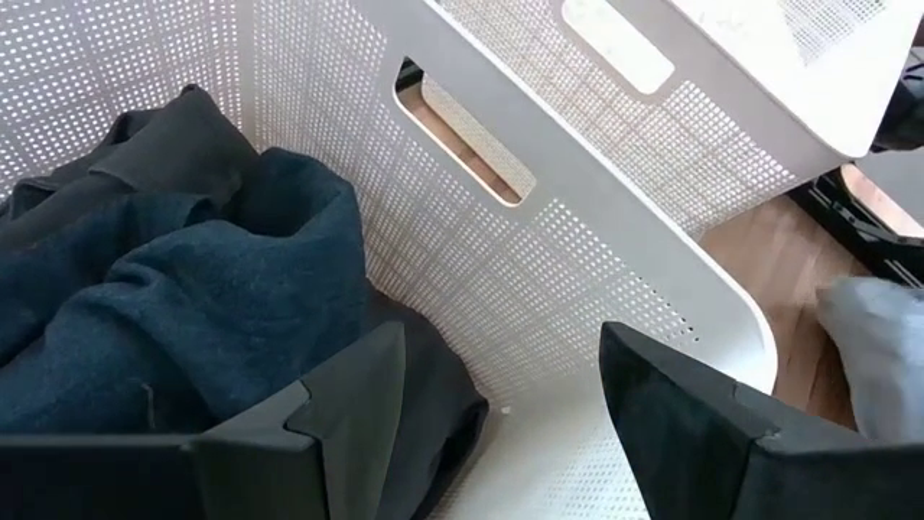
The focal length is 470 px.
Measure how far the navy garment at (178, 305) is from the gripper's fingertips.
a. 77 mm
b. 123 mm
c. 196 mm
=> b.
